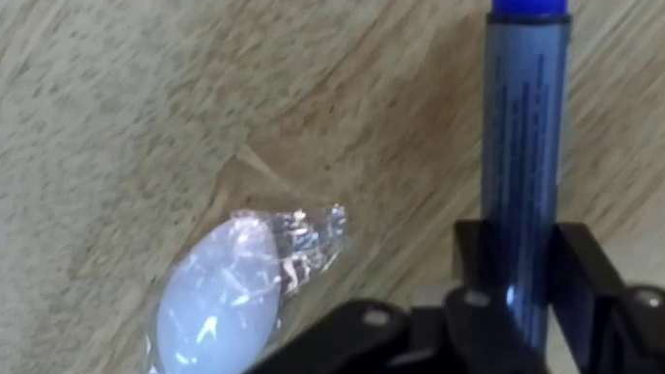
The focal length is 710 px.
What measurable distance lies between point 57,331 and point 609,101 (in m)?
0.17

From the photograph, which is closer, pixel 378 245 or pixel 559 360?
pixel 378 245

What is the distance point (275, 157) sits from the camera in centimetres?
19.3

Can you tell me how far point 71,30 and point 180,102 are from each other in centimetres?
3.0

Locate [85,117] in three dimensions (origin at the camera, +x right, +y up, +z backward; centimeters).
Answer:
(-6.1, 1.7, -18.2)

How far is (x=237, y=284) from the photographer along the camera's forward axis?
192 mm

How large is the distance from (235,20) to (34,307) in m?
0.09

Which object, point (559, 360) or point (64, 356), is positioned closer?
point (64, 356)

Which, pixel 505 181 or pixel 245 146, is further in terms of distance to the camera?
pixel 245 146

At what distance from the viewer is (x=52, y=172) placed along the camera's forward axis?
185 mm

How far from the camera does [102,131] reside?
183mm

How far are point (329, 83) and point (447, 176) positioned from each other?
4.4cm

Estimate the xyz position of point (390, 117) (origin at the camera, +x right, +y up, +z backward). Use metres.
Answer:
(0.016, 0.019, -0.194)

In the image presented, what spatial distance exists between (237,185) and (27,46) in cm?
6.0

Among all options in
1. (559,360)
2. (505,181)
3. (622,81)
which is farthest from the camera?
(559,360)

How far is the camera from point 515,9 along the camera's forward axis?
0.14 meters

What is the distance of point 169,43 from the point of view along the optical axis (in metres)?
0.18

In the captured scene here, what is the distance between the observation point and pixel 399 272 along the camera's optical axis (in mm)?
211

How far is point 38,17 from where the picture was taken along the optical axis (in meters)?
0.17

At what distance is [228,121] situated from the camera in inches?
7.37

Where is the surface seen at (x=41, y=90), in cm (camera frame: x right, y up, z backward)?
(-6.9, 2.3, -17.8)

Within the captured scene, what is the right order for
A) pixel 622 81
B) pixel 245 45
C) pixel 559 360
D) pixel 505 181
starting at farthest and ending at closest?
pixel 559 360, pixel 622 81, pixel 245 45, pixel 505 181

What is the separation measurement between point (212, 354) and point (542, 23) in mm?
123
